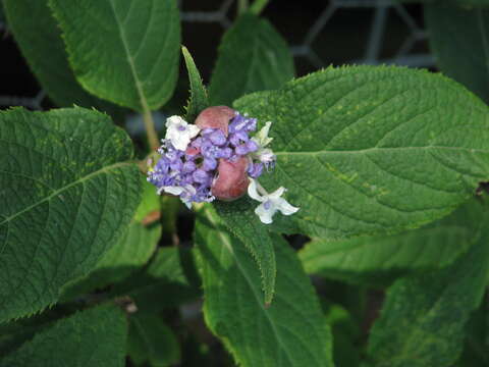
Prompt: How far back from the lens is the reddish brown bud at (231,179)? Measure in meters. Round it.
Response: 0.42 m.

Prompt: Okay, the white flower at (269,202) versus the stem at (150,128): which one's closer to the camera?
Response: The white flower.

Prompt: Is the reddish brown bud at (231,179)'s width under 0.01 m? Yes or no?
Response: No.

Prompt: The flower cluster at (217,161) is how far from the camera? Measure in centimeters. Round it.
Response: 42 cm.

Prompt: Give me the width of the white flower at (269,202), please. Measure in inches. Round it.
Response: 1 in.

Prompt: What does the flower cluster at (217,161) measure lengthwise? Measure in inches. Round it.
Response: 3 in.

